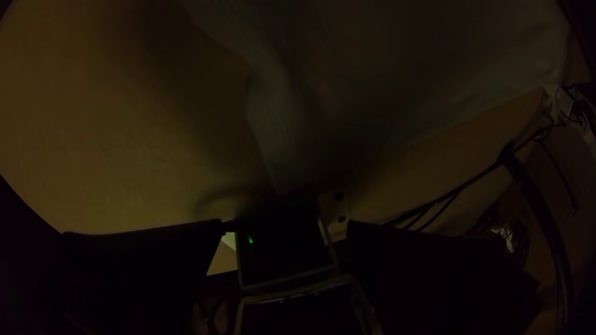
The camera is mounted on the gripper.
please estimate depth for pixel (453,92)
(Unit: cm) 10.4
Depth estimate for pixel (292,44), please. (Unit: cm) 7.6
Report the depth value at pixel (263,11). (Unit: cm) 6.4
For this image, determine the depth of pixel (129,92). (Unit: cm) 7.6
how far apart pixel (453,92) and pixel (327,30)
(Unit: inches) 4.0
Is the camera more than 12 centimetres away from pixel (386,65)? no
